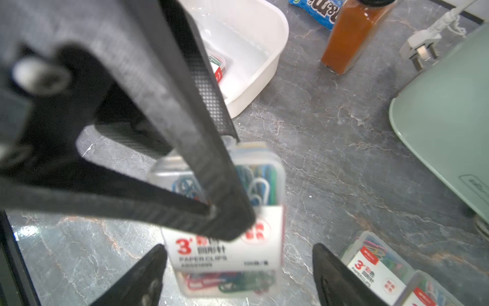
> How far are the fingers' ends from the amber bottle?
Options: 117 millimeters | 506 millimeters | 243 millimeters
243 millimeters
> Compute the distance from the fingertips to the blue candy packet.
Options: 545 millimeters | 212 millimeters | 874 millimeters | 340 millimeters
340 millimeters
